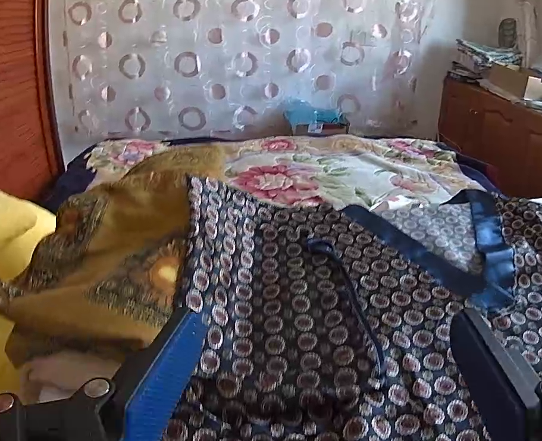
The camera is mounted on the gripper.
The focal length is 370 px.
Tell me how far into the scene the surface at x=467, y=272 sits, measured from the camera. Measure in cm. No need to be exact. 31 centimeters
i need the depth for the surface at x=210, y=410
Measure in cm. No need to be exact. 20 centimeters
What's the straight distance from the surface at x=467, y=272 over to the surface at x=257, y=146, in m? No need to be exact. 1.14 meters
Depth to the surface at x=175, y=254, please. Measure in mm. 274 millimeters
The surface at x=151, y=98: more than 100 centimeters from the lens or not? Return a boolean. true
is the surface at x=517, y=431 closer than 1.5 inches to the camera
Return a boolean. false
